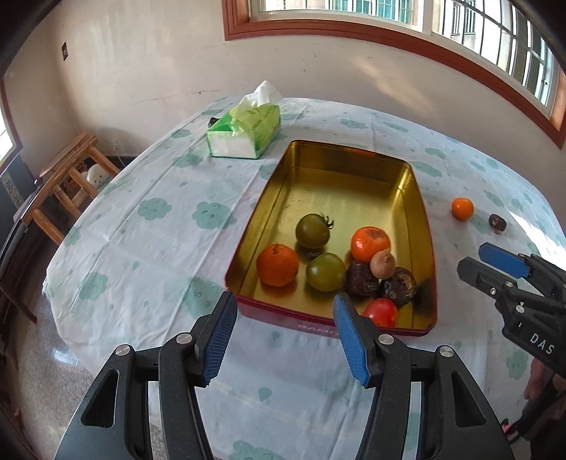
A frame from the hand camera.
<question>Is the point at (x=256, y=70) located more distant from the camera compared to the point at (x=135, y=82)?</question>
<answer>No.</answer>
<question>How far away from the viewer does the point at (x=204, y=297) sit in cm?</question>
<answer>The depth is 20.5cm.</answer>
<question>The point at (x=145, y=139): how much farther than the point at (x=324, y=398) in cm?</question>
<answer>It's 103.0cm farther away.</answer>
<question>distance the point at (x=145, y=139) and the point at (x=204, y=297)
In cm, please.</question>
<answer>Looks like 151.4cm.</answer>
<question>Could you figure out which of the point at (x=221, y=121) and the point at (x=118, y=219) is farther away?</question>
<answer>I think the point at (x=221, y=121).</answer>
